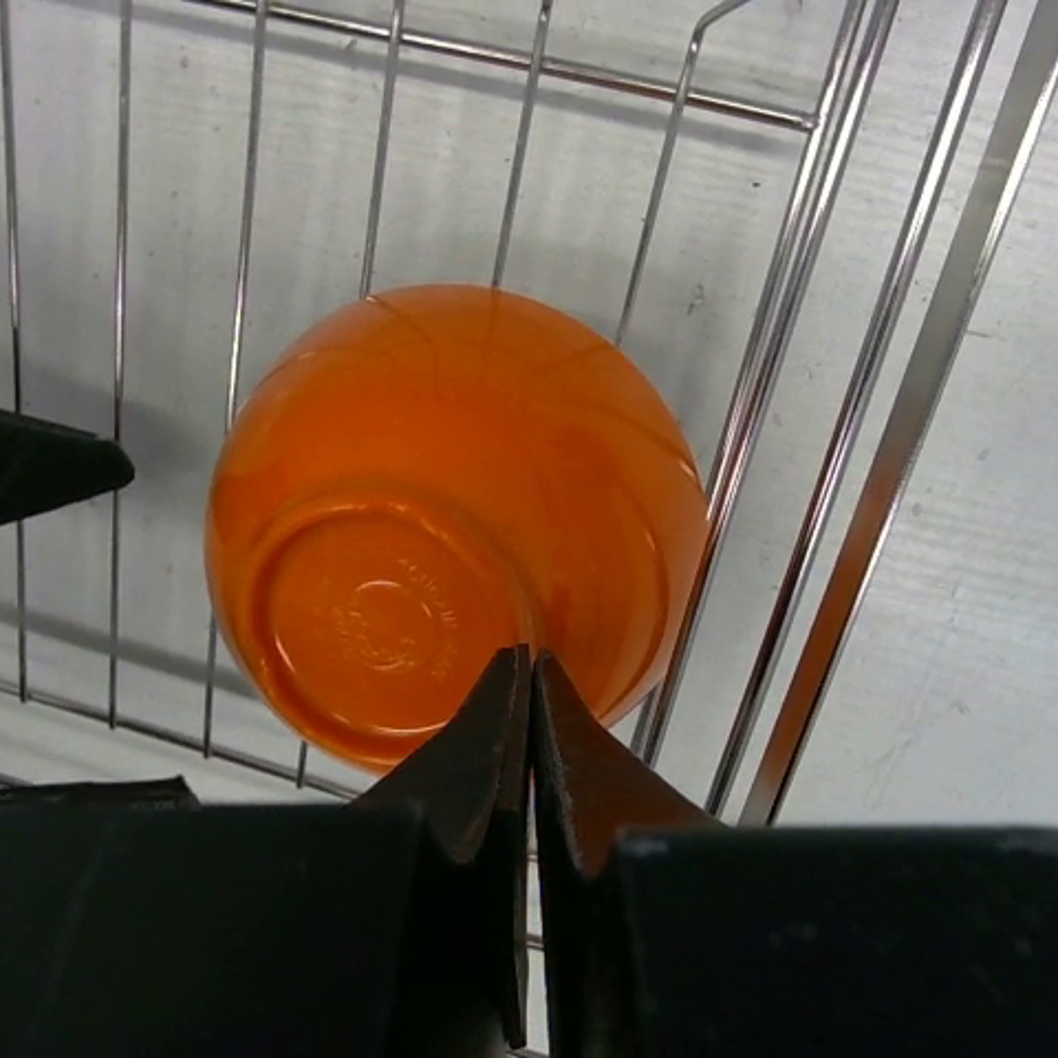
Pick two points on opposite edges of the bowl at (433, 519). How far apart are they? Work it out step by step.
Real span ≈ 10.2 cm
Opposite edges: (208, 569), (695, 467)
Apparent span = √((695 - 208)² + (569 - 467)²) = 498 px
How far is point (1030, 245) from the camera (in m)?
0.190
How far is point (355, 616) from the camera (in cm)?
16.2
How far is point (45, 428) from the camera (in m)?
0.195
